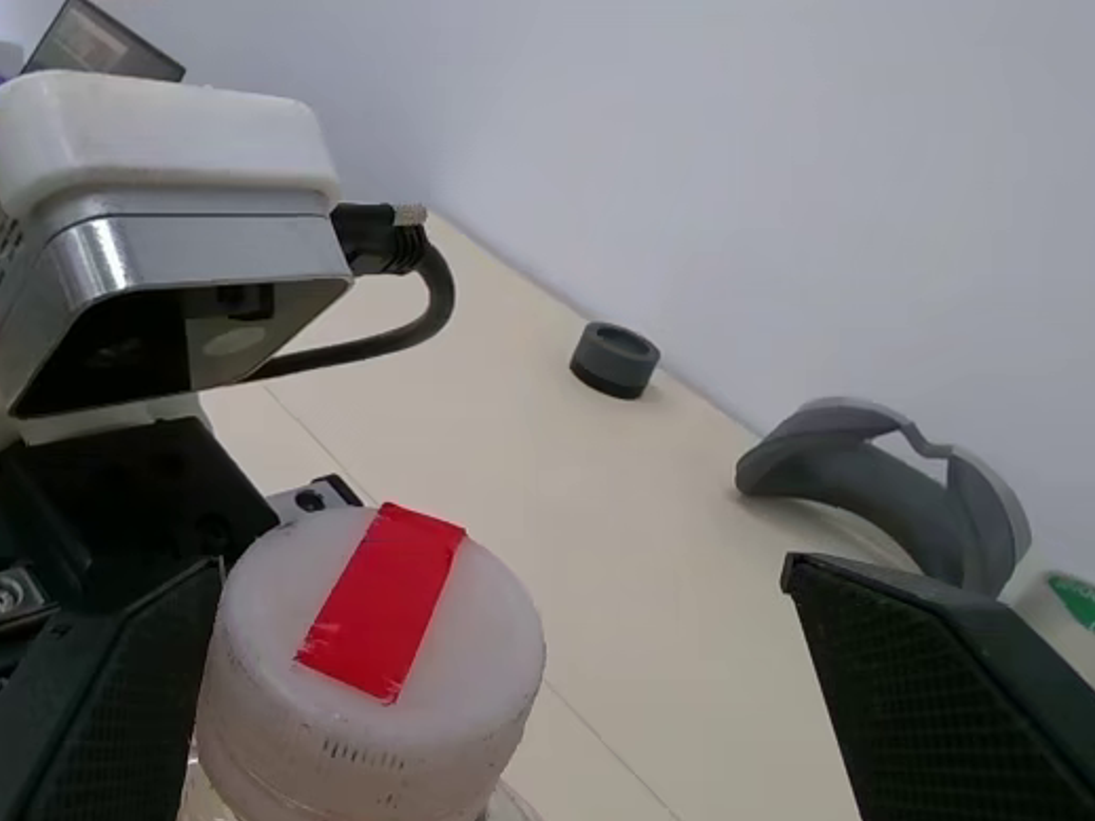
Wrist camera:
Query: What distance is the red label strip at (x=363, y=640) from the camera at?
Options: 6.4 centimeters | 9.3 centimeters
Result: 9.3 centimeters
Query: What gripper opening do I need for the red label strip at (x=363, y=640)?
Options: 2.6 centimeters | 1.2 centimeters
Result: 1.2 centimeters
